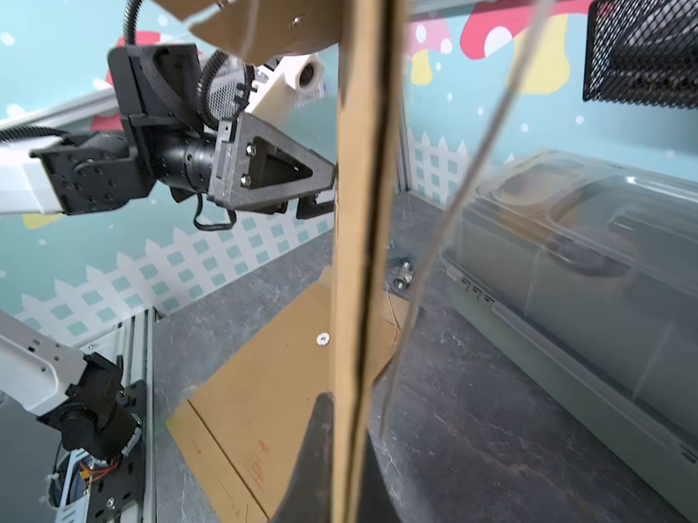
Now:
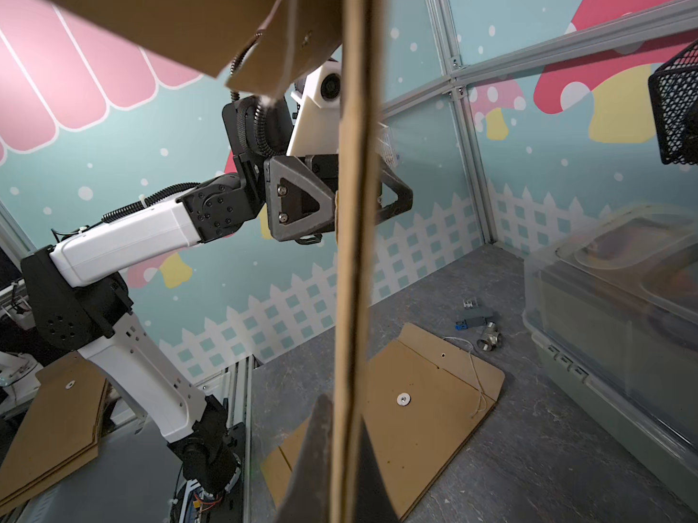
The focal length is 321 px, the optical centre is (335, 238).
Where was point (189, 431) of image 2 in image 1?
[63, 397]
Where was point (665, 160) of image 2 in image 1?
[585, 98]
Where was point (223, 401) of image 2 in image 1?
[116, 359]
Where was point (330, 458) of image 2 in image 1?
on the gripper
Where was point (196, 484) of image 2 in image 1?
[83, 453]
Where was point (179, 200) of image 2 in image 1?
moved
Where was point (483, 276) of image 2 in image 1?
[399, 221]
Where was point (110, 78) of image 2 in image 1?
out of view
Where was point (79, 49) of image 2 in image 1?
out of view
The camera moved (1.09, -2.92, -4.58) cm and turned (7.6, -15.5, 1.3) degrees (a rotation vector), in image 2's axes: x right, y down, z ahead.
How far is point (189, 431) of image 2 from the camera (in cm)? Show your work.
In image 1: (63, 397)
Lens distortion: small, but non-square pixels can throw off triangulation
Depth ≈ 48.2 cm
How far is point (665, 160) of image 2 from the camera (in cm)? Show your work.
In image 1: (585, 98)
Lens distortion: small, but non-square pixels can throw off triangulation
Depth ≈ 29.2 cm
